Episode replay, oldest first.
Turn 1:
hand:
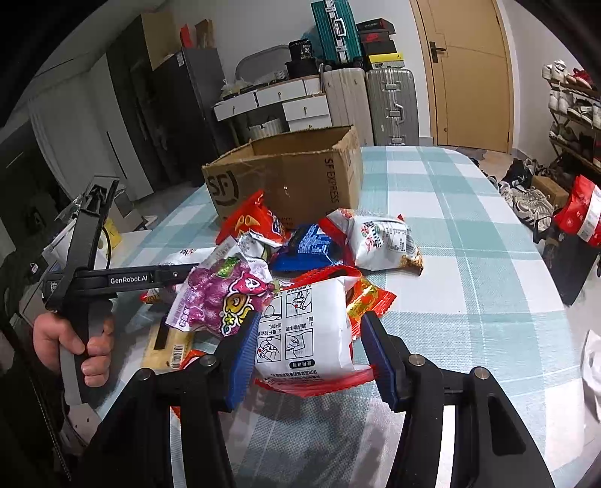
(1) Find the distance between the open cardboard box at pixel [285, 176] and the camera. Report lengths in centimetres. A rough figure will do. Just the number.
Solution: 24
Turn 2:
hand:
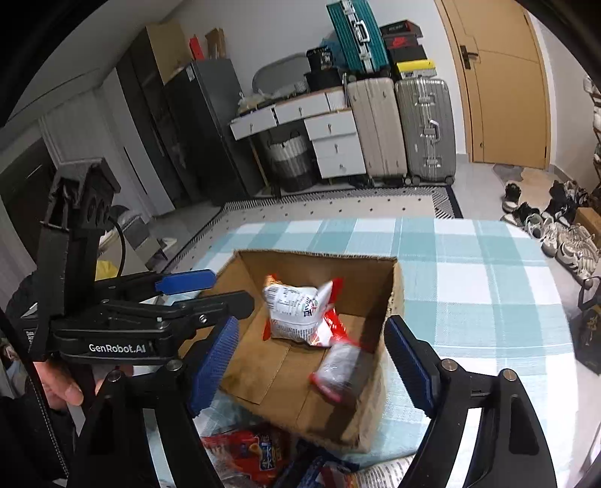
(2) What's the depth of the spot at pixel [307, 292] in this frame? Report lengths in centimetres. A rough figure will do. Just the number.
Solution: 24
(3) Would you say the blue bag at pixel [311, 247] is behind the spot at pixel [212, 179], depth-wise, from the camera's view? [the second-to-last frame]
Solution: nope
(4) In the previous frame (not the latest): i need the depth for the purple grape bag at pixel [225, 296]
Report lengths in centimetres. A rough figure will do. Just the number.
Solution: 16
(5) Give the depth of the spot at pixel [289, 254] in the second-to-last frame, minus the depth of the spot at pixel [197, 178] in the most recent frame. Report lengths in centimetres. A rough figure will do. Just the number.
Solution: -182
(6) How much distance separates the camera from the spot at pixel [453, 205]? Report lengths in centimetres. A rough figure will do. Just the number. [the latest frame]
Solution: 113
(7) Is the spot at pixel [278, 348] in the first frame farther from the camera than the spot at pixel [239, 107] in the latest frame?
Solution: nope
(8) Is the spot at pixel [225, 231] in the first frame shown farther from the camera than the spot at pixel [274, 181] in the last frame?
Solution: nope
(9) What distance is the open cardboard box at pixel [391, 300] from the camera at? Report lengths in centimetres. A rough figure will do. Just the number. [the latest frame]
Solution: 16
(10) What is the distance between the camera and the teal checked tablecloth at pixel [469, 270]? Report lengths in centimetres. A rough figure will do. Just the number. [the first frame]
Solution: 19
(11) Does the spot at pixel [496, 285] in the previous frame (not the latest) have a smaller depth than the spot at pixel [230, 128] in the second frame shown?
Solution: yep
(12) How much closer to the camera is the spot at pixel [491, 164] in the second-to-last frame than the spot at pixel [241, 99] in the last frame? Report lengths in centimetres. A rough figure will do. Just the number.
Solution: 30
